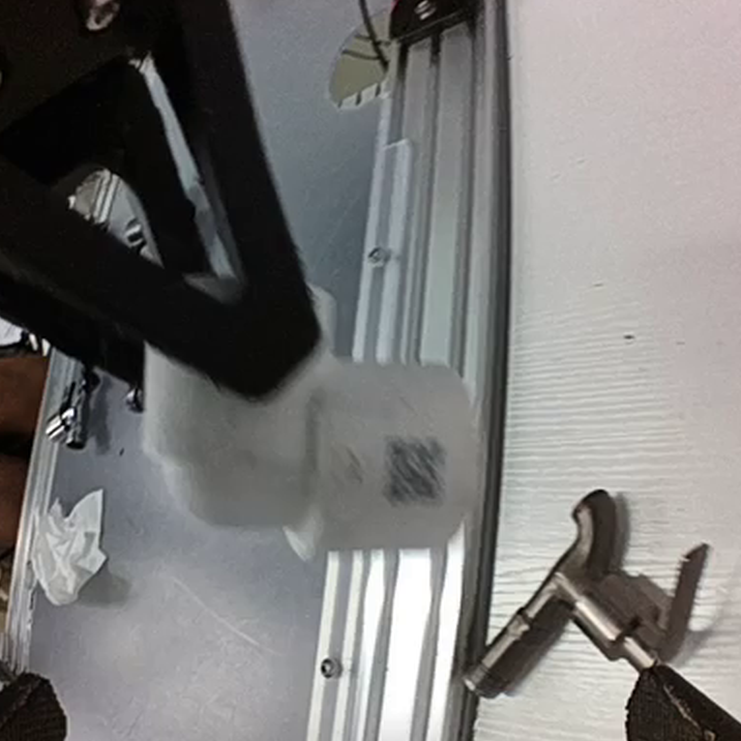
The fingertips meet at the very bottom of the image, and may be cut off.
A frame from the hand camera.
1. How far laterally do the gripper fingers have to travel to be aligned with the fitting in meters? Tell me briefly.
0.006 m left.
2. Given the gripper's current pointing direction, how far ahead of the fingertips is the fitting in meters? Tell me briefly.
0.030 m ahead.
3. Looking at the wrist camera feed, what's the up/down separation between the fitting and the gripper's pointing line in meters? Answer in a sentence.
That's 0.028 m up, gripper frame.
